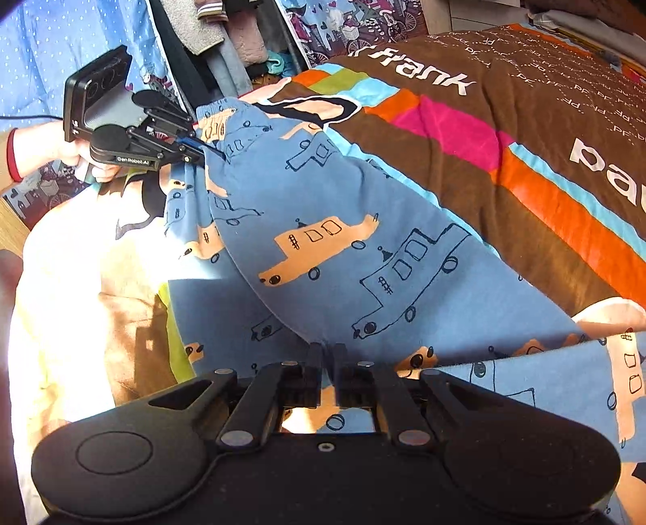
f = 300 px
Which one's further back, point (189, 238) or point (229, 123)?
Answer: point (229, 123)
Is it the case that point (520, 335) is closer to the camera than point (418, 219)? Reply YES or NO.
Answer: YES.
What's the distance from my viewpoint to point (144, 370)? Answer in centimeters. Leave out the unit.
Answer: 18.8
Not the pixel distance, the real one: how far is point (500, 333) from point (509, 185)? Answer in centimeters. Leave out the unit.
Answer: 15.2
